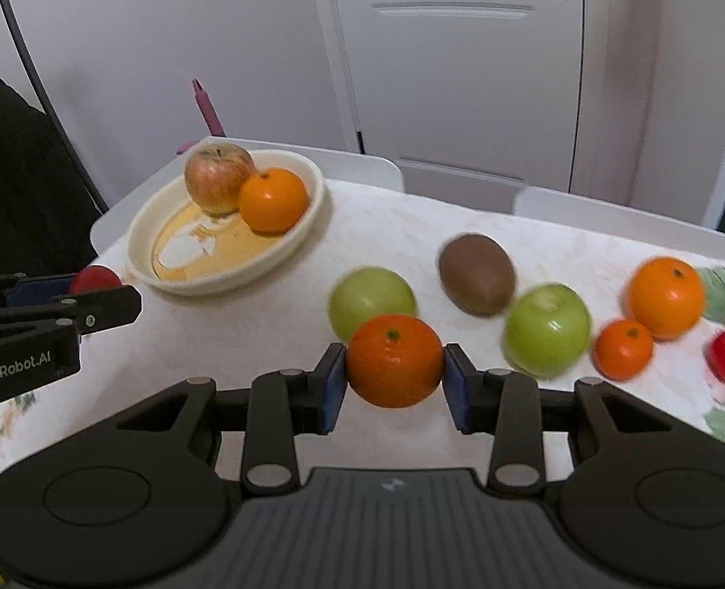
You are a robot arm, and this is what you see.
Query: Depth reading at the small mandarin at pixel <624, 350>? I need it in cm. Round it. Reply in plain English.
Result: Depth: 21 centimeters.
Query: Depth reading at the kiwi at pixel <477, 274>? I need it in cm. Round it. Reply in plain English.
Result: Depth: 27 centimeters.
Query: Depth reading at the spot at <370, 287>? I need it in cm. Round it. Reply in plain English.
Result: Depth: 25 centimeters.
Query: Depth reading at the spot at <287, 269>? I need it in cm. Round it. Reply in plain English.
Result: Depth: 34 centimeters.
